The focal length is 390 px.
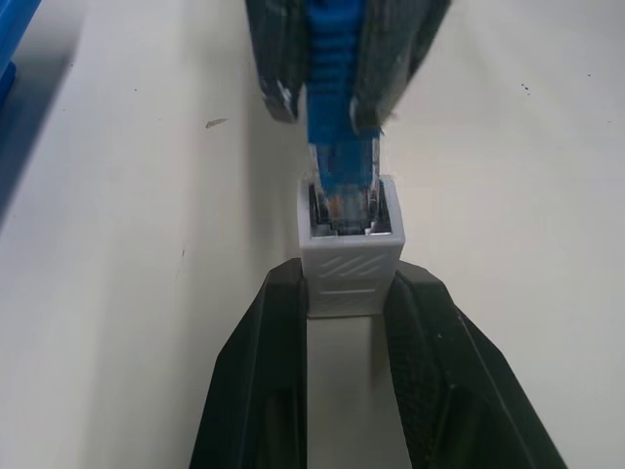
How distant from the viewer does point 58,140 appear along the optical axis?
0.130 m

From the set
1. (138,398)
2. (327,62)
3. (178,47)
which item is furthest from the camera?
(178,47)

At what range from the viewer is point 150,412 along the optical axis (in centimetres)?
9.0

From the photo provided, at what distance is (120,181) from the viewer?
4.72 inches

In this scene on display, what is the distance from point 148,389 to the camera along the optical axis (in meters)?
0.091

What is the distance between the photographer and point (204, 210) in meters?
0.114

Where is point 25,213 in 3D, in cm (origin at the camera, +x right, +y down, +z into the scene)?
(-8.7, -0.7, 11.5)

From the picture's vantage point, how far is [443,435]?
0.205 ft

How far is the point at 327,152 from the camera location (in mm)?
66

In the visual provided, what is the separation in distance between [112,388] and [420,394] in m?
0.072

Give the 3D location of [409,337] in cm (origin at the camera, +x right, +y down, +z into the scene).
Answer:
(1.8, 1.9, 7.2)

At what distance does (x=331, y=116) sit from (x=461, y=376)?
0.151 feet

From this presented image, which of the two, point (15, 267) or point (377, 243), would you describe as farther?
point (15, 267)

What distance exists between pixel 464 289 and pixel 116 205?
0.338 feet

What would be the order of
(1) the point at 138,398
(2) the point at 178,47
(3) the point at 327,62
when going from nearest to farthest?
(3) the point at 327,62
(1) the point at 138,398
(2) the point at 178,47

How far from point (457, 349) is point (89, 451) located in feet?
0.273

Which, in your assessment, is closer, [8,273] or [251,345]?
[251,345]

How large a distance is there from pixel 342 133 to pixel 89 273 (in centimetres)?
8.2

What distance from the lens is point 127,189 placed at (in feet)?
0.388

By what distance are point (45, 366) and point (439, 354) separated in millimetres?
93

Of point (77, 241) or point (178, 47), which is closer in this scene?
point (77, 241)

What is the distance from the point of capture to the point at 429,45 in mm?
55

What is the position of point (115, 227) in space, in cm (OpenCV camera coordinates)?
(-5.7, -0.3, 11.2)
